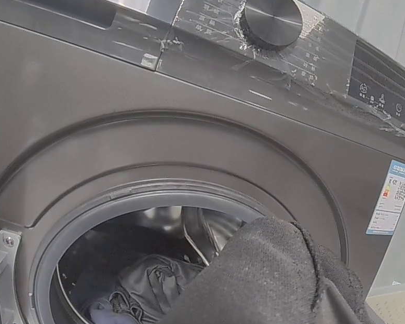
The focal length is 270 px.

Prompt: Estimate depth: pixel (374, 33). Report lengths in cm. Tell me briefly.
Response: The depth of pixel (374, 33) is 79.3 centimetres.

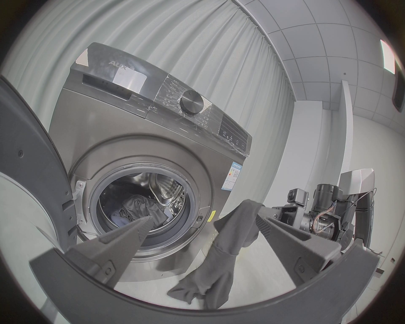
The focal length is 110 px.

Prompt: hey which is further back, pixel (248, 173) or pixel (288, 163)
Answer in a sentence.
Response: Of the two, pixel (248, 173) and pixel (288, 163), the farther is pixel (288, 163).

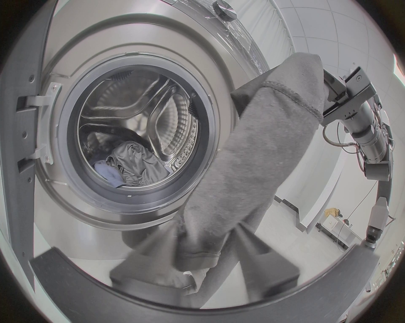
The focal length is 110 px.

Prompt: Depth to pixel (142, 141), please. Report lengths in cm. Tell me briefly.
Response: From the lens, pixel (142, 141) is about 43.2 centimetres away.

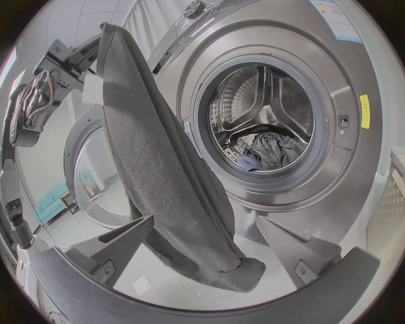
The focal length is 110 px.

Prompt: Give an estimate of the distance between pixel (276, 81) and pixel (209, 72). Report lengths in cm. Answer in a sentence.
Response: Taking depth into account, pixel (276, 81) and pixel (209, 72) are 32.2 centimetres apart.

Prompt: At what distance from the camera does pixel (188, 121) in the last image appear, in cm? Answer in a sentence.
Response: Looking through the camera, pixel (188, 121) in the last image is about 33.7 centimetres away.

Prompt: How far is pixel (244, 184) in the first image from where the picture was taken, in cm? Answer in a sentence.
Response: Pixel (244, 184) in the first image has a depth from the camera of 28.6 centimetres.

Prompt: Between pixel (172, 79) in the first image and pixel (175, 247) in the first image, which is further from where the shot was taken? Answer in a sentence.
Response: Of pixel (175, 247) in the first image and pixel (172, 79) in the first image, the more distant from the viewpoint is pixel (175, 247) in the first image.

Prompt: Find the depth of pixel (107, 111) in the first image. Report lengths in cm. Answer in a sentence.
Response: Looking through the camera, pixel (107, 111) in the first image is about 23.6 centimetres away.

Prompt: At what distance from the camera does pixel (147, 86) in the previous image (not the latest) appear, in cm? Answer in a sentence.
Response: From where the picture was taken, pixel (147, 86) in the previous image (not the latest) is about 35.2 centimetres away.

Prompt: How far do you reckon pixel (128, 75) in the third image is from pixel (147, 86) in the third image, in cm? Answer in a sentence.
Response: Between pixel (128, 75) in the third image and pixel (147, 86) in the third image, the distance is 25.1 centimetres.

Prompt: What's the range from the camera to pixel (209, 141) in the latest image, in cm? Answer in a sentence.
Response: The distance from the camera to pixel (209, 141) in the latest image is 35.9 centimetres.

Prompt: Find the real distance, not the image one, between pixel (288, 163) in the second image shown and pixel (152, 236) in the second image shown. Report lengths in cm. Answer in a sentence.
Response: The segment joining pixel (288, 163) in the second image shown and pixel (152, 236) in the second image shown has a length of 266.9 centimetres.

